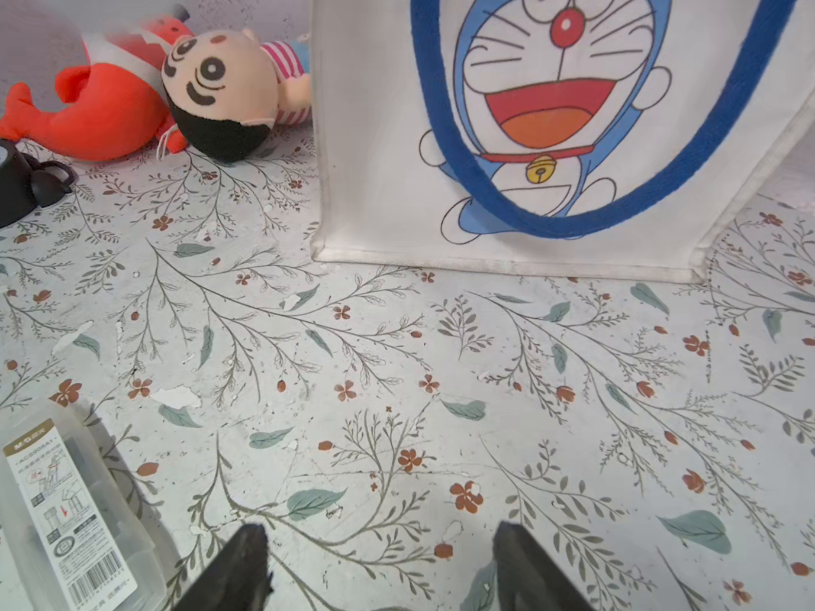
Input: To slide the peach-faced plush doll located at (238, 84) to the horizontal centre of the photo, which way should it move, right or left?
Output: right
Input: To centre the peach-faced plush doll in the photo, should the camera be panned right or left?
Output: left
